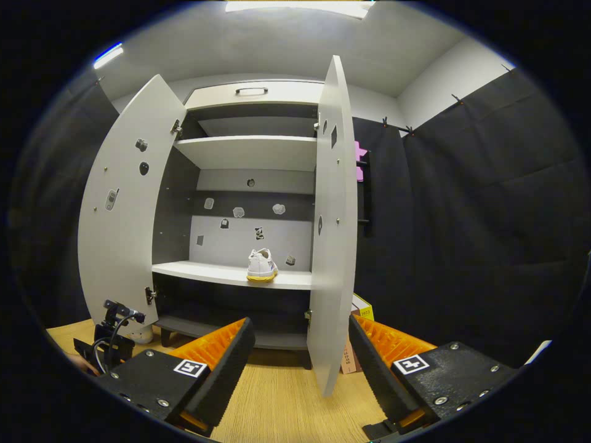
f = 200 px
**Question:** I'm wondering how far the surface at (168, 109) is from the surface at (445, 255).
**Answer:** The distance is about 1285 millimetres.

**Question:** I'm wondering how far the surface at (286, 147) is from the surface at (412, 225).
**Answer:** The distance is about 794 millimetres.

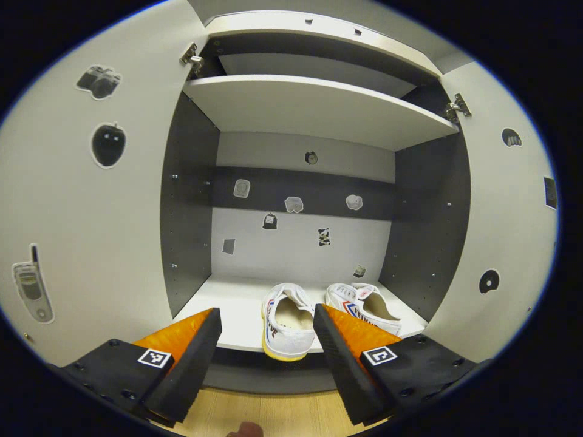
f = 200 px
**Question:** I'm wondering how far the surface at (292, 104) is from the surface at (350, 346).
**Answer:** The distance is about 389 millimetres.

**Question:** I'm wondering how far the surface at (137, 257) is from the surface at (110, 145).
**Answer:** The distance is about 131 millimetres.

